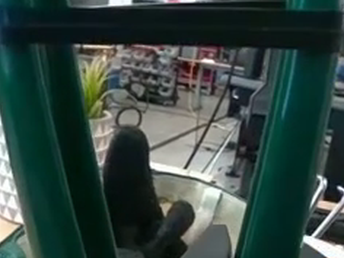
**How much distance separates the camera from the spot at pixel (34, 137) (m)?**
0.078 m or so.

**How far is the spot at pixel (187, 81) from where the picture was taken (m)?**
About 5.017 m from the camera.

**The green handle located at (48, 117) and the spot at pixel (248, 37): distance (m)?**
About 0.035 m apart.

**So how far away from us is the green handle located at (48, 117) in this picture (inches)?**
Depth: 3.1 in.

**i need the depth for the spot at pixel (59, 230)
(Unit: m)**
About 0.080 m from the camera.

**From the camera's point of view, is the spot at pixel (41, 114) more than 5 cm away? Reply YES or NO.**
YES

